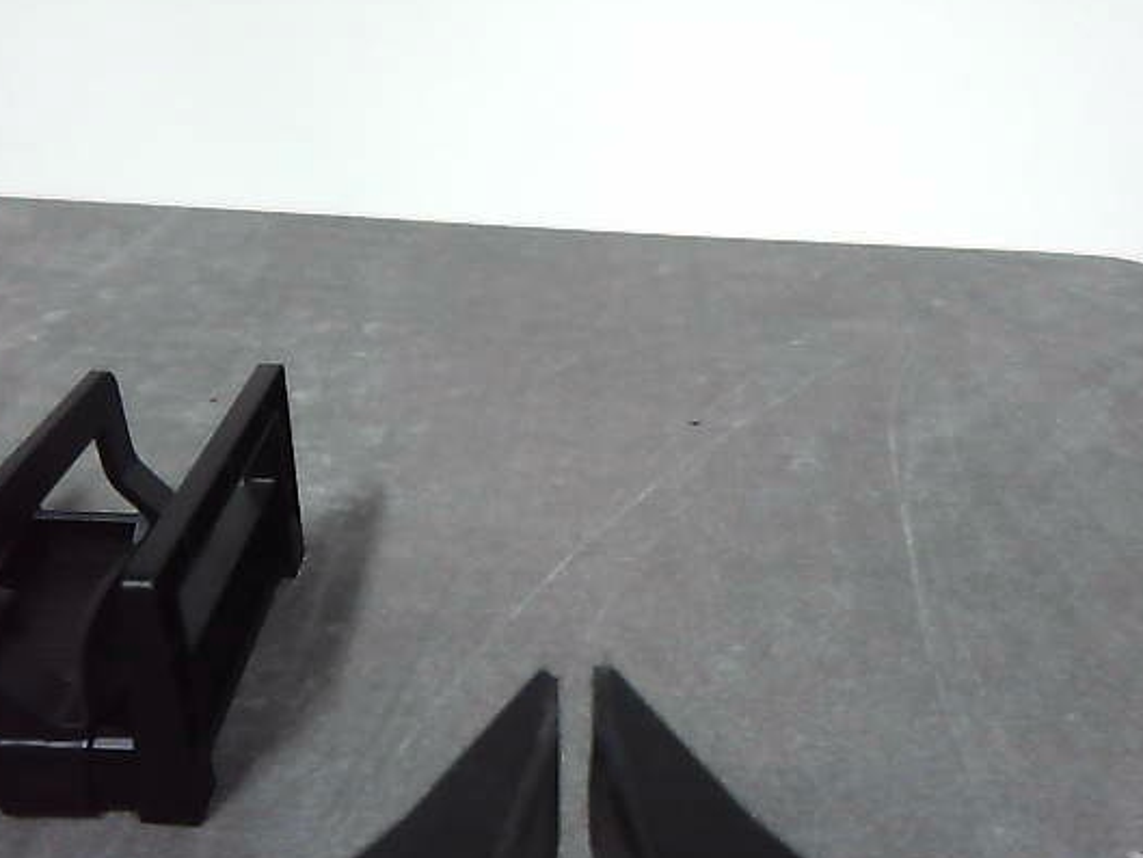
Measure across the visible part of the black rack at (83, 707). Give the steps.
Actual size ≈ 12.5 cm
Edges: (81, 813), (83, 380)
Size in the image = √((83 − 81)² + (813 − 380)²) = 433 px
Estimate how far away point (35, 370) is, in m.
0.47
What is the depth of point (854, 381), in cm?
51.6
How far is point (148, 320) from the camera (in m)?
0.53
